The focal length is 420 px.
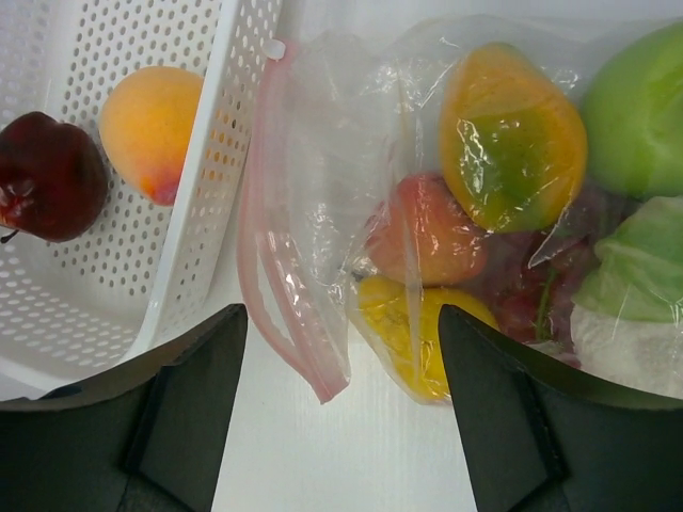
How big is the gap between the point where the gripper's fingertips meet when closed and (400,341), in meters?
0.085

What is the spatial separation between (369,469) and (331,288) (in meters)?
0.129

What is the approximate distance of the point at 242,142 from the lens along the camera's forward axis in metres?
0.280

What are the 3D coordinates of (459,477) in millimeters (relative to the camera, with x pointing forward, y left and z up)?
(271, -74, -142)

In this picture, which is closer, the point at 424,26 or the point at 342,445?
the point at 424,26

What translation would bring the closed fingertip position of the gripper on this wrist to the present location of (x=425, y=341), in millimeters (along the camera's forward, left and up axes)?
(65, -42, -22)

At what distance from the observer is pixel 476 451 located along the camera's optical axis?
0.358 ft

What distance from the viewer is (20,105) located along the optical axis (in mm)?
334

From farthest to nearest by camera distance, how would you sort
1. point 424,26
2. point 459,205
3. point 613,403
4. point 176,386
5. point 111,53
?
point 111,53 → point 424,26 → point 459,205 → point 176,386 → point 613,403

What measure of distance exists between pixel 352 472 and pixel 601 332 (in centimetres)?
19.3

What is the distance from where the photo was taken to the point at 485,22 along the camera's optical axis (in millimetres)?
255

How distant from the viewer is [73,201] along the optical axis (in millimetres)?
290

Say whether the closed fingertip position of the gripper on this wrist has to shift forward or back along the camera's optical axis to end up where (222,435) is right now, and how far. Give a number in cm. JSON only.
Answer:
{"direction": "back", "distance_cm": 3.0}

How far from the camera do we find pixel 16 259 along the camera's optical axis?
350 mm

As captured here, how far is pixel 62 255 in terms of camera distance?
352 millimetres

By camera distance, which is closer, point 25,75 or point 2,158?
point 2,158

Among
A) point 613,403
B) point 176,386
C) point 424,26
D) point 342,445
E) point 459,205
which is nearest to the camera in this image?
point 613,403

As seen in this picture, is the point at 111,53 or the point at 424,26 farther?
the point at 111,53

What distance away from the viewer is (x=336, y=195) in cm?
28.4

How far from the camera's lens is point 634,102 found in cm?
17.3

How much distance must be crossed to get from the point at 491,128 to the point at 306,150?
0.143 metres

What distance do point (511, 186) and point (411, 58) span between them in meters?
0.136

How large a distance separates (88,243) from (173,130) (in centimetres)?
17.3

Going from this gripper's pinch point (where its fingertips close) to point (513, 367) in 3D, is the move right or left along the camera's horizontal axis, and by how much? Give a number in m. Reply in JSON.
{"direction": "right", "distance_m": 0.037}

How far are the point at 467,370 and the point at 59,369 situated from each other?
0.259 m

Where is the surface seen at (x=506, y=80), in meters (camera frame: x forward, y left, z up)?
(0.188, -0.073, 0.082)

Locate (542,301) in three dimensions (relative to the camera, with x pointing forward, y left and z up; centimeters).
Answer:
(22.5, -10.6, -2.2)
